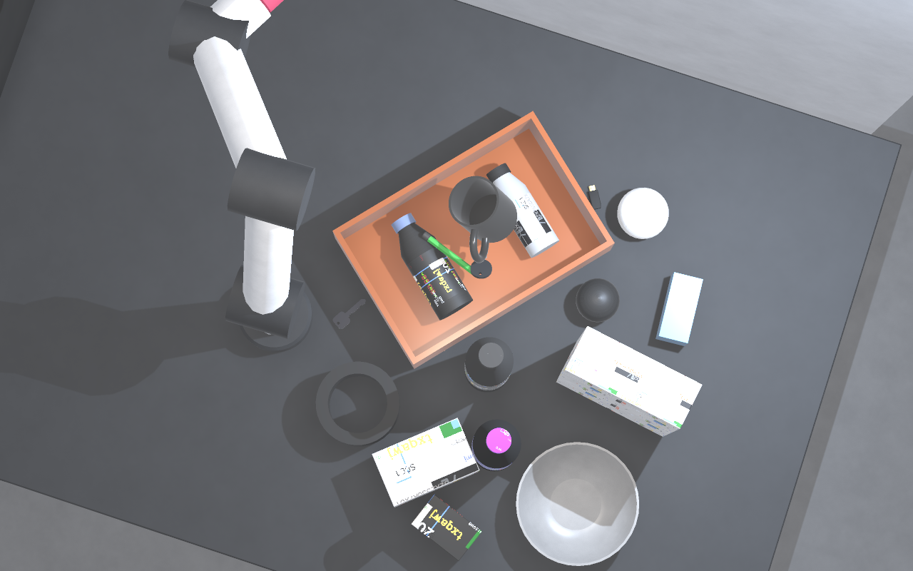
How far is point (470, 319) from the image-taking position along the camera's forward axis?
2.929 meters

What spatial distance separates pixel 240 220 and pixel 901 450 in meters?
1.343

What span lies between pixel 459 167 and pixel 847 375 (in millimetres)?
1089

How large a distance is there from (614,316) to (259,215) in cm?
64.5

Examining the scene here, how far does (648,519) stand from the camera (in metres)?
2.905

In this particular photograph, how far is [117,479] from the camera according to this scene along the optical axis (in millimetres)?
2906

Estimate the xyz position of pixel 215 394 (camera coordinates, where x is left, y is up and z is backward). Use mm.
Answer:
(313, -141, -2919)

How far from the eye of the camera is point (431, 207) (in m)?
2.945

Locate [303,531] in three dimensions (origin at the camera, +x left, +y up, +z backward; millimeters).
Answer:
(197, -317, -2900)

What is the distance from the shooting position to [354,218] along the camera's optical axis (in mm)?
2870

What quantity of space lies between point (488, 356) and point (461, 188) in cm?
26.4

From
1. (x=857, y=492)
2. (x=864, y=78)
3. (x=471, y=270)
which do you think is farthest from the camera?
(x=857, y=492)

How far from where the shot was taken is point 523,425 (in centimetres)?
291.7

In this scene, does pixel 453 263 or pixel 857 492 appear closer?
pixel 453 263

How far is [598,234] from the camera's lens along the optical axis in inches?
114.61

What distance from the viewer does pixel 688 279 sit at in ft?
9.508

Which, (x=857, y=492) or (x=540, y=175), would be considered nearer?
(x=540, y=175)
